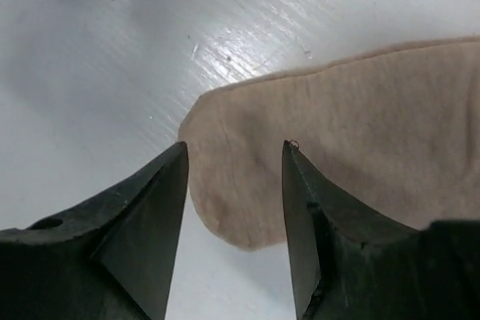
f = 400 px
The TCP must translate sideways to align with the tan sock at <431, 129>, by 80 millimeters right.
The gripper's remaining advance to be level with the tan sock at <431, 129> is 14 millimeters.
